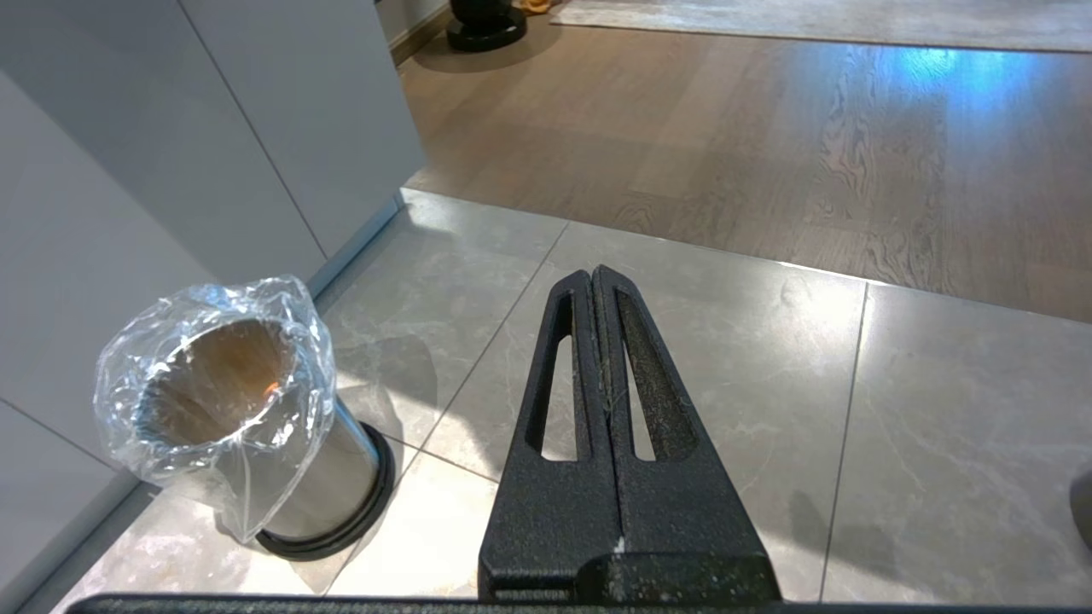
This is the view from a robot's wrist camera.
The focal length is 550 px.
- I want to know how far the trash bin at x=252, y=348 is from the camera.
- about 71.7 centimetres
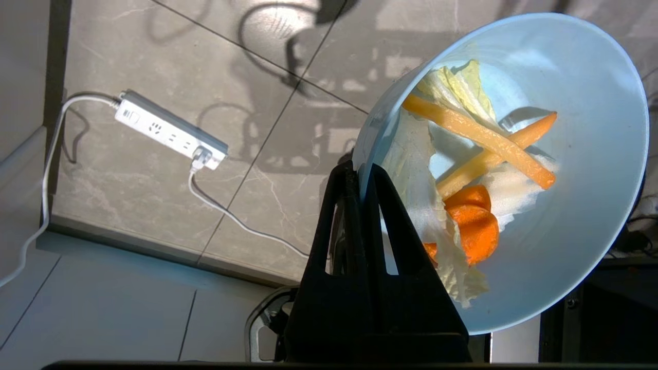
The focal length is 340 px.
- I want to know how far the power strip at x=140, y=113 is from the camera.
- about 62.6 centimetres
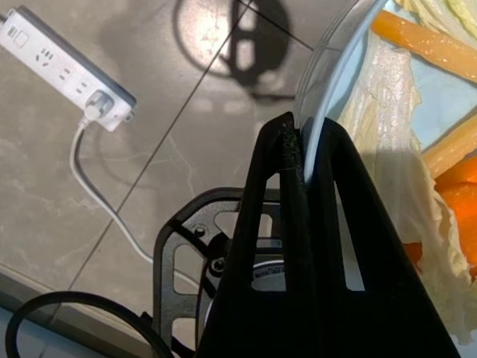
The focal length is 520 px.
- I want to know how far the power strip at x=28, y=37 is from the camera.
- about 72.8 centimetres
